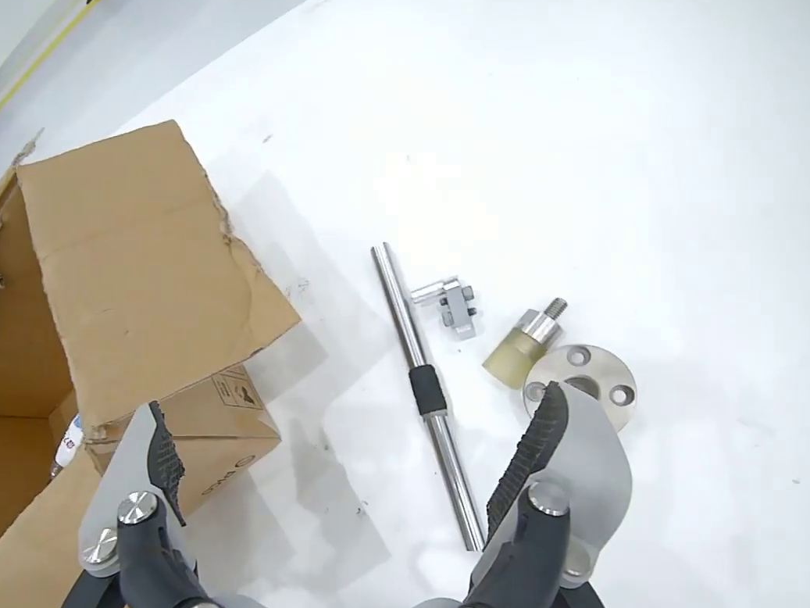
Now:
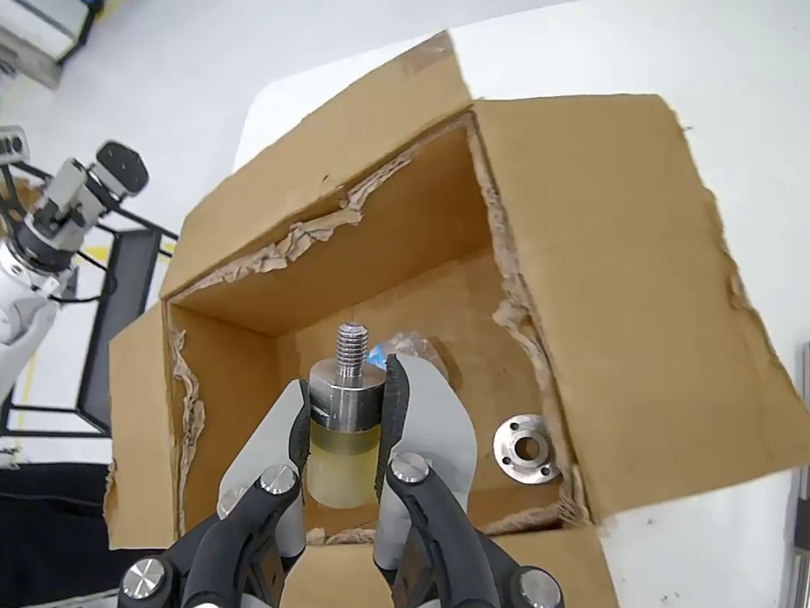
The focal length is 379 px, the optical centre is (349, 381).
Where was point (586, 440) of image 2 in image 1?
[91, 377]
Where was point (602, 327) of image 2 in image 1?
[113, 290]
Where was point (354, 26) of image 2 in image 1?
hidden
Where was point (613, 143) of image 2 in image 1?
[130, 161]
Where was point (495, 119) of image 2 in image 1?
[30, 176]
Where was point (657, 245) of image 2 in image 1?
[162, 219]
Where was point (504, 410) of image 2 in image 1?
hidden
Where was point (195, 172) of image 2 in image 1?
hidden
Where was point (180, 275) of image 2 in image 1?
out of view
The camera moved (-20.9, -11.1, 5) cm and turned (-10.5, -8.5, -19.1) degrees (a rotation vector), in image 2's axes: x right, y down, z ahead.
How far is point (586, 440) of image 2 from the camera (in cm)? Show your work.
Same point in image 1: (91, 377)
Lens distortion: too large to triangulate
Depth by eye ~ 17.2 cm
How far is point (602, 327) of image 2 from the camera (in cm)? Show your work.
Same point in image 1: (113, 290)
Lens distortion: too large to triangulate
Depth by eye ~ 18.5 cm
